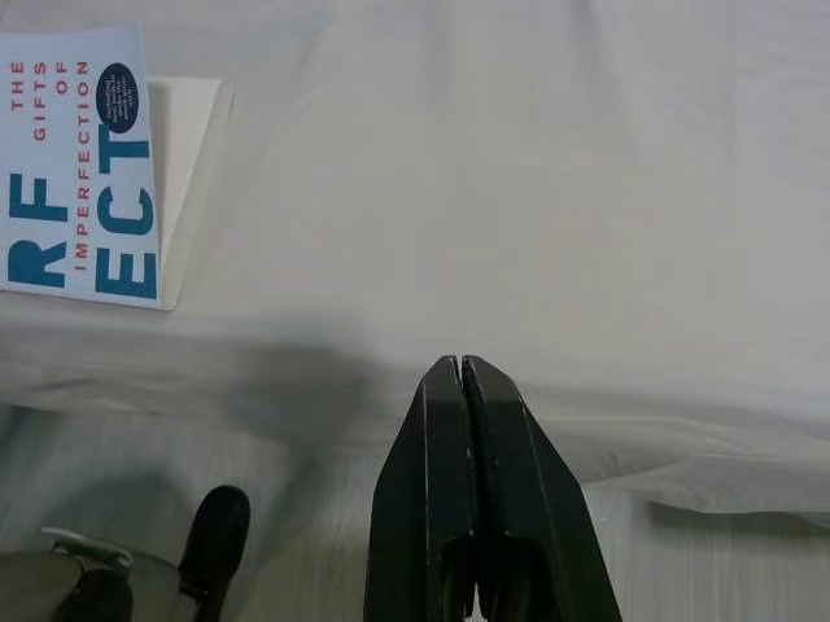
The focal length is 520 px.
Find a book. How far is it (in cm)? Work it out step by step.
Location: (81, 167)
Endpoints: (116, 27), (116, 302)
Size in the image = 302 - 27 = 275 px
Real size ≈ 14.7 cm
Distance = focal length × real size / size in the image = 520 × 14.7 / 275 = 27.8 cm
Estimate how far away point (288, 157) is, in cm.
31.3
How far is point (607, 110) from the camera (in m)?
0.314
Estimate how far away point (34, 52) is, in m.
0.296
